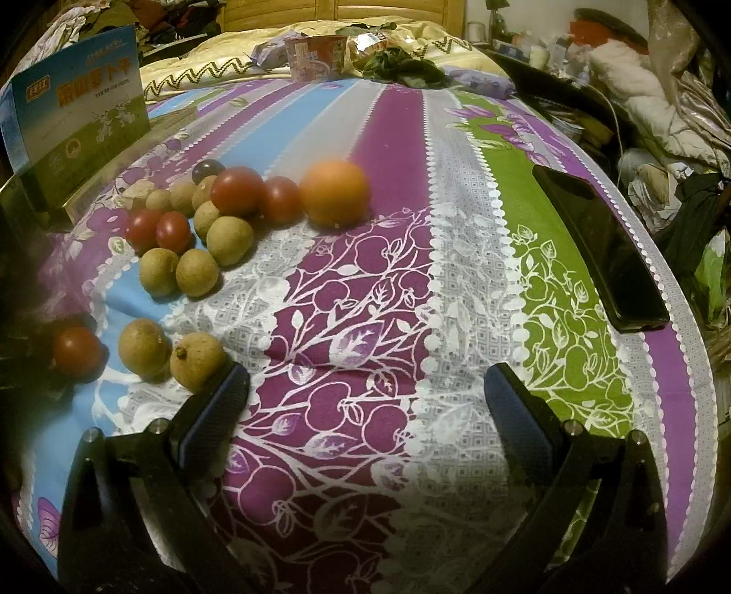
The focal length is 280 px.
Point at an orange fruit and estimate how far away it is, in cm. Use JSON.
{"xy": [336, 188], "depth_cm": 13.7}
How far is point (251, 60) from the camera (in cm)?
46.8
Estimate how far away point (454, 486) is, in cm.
7.5
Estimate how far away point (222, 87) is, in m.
0.470
